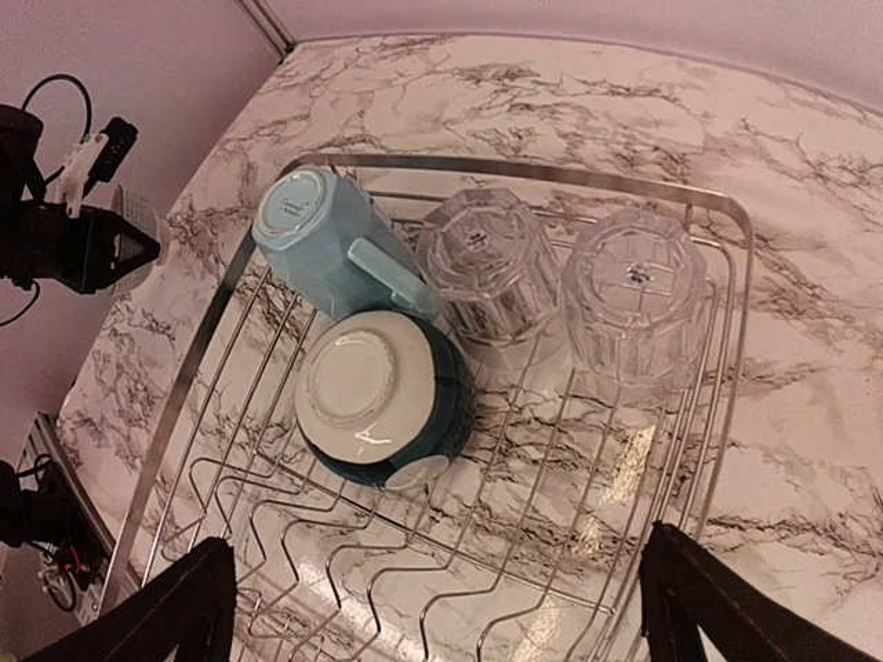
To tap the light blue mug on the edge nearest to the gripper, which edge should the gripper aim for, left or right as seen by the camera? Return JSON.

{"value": "right"}

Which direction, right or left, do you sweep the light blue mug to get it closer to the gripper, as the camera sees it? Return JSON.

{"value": "right"}

